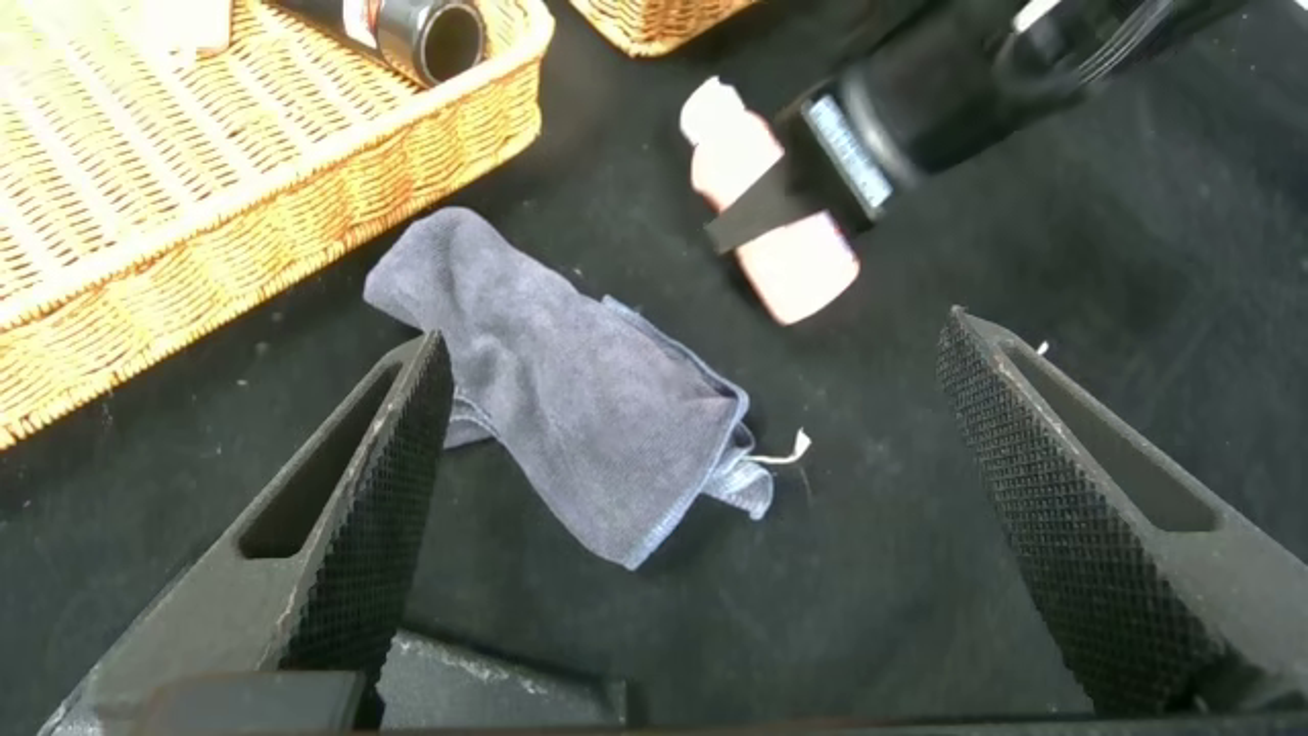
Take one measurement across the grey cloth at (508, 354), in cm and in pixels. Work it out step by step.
Real size ≈ 15.9 cm
Edges: (381, 261), (698, 493)
Size in pixels = √((698 − 381)² + (493 − 261)²) = 393 px
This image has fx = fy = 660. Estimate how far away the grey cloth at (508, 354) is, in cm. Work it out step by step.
Depth = focal length × real size / size in pixels = 660 × 15.9 / 393 = 26.7 cm
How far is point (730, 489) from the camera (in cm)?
26.7
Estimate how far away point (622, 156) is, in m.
0.376
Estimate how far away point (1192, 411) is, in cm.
36.8
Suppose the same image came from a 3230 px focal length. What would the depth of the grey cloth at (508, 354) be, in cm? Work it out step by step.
Depth = focal length × real size / size in pixels = 3230 × 15.9 / 393 = 130.7 cm
